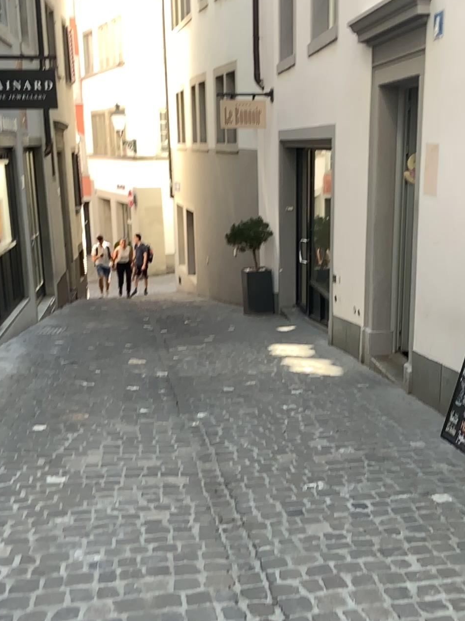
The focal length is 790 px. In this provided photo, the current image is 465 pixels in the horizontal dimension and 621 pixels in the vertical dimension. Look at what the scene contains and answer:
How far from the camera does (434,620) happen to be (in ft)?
7.93

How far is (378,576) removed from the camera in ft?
8.99

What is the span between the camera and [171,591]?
2702 millimetres

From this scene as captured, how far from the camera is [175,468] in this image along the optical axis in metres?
4.10

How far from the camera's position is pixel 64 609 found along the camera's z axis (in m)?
2.59

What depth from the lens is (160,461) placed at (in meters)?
4.23

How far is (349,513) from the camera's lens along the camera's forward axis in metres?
3.37

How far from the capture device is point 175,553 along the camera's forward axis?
3012 millimetres

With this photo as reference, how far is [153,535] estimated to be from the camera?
3.20 meters
